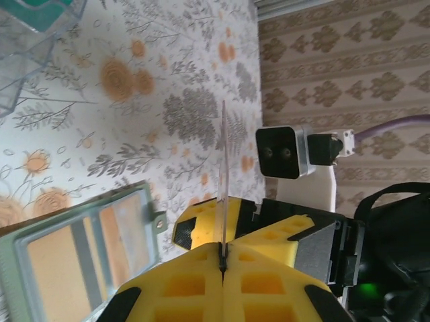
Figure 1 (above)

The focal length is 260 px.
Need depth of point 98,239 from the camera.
10 inches from the camera.

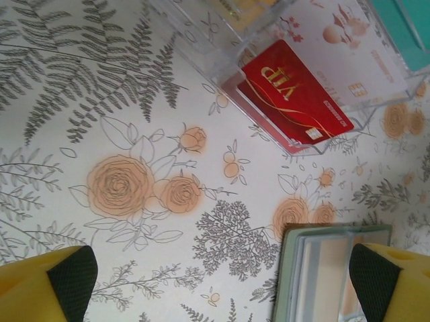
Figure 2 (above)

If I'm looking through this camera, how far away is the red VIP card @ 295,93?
The red VIP card @ 295,93 sits about 7 inches away.

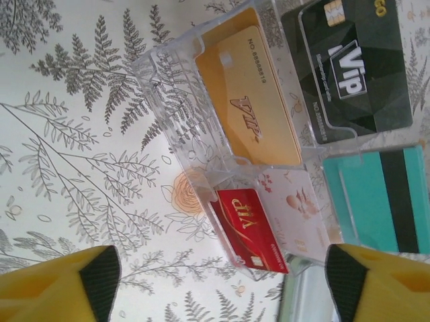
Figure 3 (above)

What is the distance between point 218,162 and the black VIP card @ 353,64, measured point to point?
Looks like 5 inches.

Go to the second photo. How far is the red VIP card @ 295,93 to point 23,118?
About 6 inches.

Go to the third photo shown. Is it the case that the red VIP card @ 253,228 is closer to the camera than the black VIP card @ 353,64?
No.

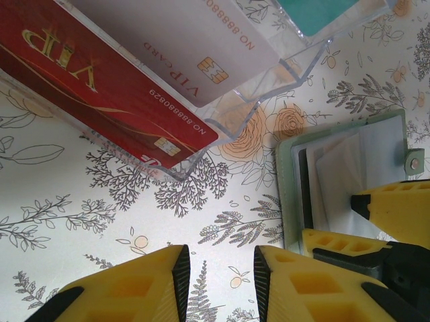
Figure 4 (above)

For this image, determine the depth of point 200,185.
Approximately 6 inches.

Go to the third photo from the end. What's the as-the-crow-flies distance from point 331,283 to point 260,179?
Approximately 5 inches.

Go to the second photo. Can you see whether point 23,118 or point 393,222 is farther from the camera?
Point 393,222, I'd say.

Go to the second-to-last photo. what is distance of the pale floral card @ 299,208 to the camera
It's 8 inches away.

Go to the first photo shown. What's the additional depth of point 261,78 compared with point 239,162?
It's 8 inches deeper.

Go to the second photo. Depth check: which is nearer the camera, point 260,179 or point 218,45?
Point 218,45 sits closer.

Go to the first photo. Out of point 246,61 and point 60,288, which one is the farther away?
Point 246,61 is further away.

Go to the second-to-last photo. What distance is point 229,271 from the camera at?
The depth is 10 inches.

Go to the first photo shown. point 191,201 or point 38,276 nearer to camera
Point 38,276 sits closer.

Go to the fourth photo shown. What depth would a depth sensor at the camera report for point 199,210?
It's about 6 inches away.

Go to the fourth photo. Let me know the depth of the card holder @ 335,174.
That's 8 inches.

